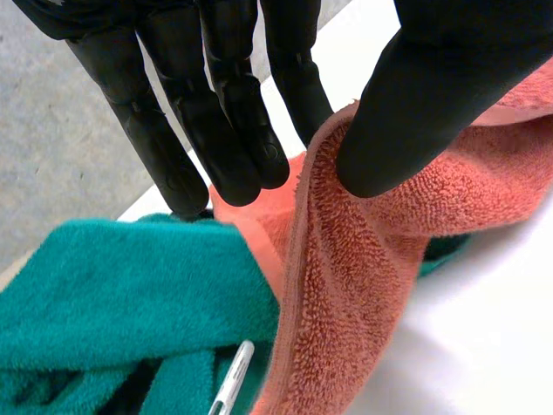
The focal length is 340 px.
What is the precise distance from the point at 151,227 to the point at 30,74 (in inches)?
18.25

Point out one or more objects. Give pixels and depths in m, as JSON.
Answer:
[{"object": "crumpled teal terry cloth", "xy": [112, 295], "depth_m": 0.236}]

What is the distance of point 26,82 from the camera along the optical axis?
53.5 centimetres

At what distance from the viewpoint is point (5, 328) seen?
0.773 feet

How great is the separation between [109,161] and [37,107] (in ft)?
0.444

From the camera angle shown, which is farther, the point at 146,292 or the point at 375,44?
the point at 375,44

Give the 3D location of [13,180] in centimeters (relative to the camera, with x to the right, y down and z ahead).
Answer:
(-42.7, -4.5, 55.4)

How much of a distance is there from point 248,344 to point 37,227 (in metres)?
0.552

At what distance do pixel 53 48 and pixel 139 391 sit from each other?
56.4 centimetres

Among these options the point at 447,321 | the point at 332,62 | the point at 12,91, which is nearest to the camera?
the point at 447,321

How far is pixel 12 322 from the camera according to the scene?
23.9 cm

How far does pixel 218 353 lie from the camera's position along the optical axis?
0.698 feet

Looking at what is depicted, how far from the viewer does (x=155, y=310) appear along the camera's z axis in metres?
0.223

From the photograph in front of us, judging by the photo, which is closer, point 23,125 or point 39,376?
point 39,376

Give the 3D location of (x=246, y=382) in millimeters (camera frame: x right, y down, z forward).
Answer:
(-18, 103, 200)

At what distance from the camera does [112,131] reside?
2.031 feet

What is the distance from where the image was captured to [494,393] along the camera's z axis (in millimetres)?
157

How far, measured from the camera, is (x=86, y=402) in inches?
8.32
